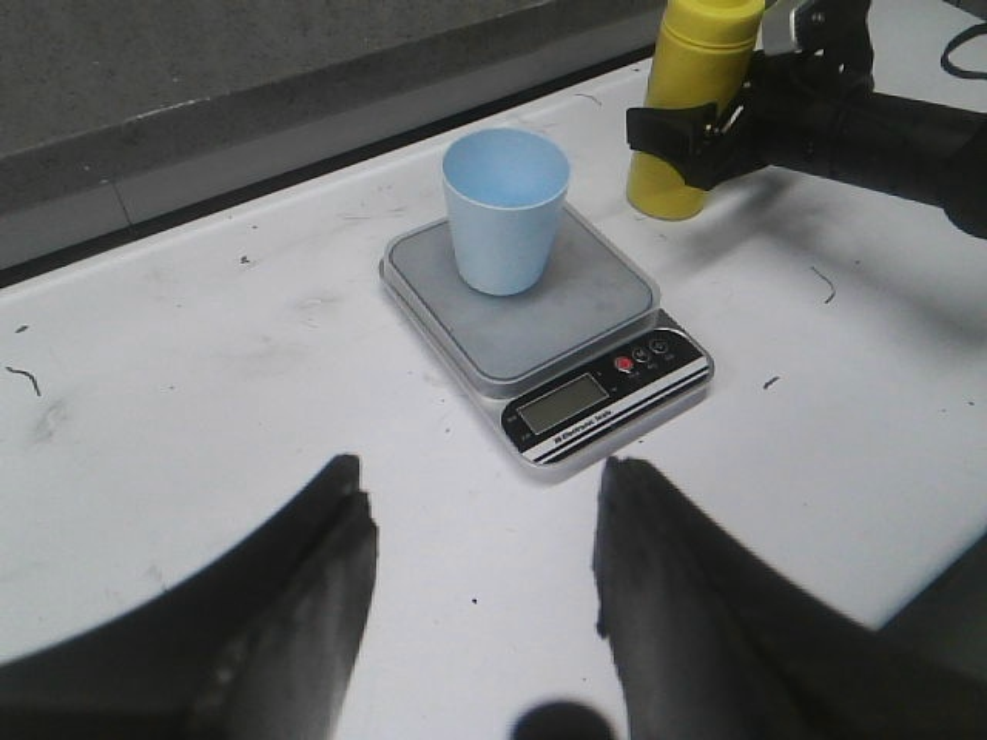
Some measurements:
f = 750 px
Report the longest visible dimension of the cup @ (505, 176). Round it. Answer: 10 cm
Give me the depth of the cup @ (505, 176). Round it. Answer: 46 cm
The cup @ (505, 176) — how wide is it in reality? Round it. Answer: 6 cm
